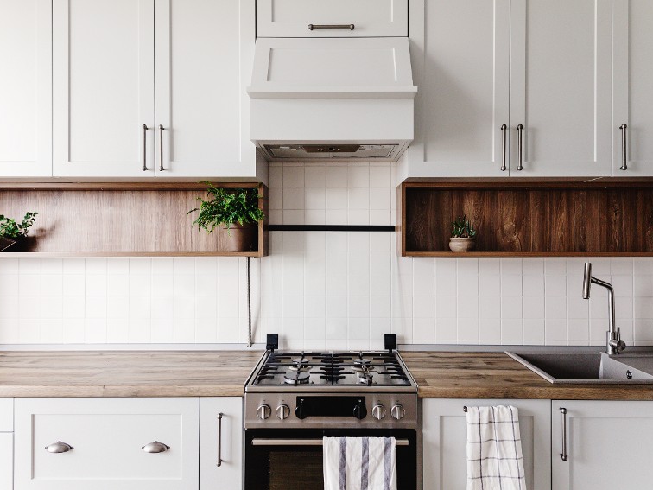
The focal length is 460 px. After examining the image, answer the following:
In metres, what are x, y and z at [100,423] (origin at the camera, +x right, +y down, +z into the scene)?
(-0.83, 0.65, 1.70)

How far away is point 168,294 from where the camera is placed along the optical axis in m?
2.30

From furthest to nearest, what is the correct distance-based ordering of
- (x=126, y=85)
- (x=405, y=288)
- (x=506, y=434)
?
(x=405, y=288), (x=126, y=85), (x=506, y=434)

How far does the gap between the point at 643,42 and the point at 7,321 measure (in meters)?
3.16

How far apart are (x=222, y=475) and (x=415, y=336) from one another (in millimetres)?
1080

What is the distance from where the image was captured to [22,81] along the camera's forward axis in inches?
76.3

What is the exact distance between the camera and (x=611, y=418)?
166 cm

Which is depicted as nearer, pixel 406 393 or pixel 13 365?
pixel 406 393

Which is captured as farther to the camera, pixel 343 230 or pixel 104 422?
pixel 343 230

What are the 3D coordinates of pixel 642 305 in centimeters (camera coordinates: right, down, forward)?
(154, 30, 224)

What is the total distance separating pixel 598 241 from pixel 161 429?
212 centimetres

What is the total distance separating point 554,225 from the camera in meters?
2.24

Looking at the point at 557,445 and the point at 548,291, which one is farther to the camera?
the point at 548,291

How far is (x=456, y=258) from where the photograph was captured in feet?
7.48

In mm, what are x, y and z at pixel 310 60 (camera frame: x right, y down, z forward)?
(-63, -732, 1839)

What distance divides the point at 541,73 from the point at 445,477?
163cm

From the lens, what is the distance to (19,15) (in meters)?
1.94

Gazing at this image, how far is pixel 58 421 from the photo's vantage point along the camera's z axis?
1706 mm

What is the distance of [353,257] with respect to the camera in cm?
229

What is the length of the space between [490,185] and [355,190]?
0.64m

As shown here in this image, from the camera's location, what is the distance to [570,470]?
166cm

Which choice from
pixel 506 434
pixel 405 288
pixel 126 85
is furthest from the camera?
pixel 405 288

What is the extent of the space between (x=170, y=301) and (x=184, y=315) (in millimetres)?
97
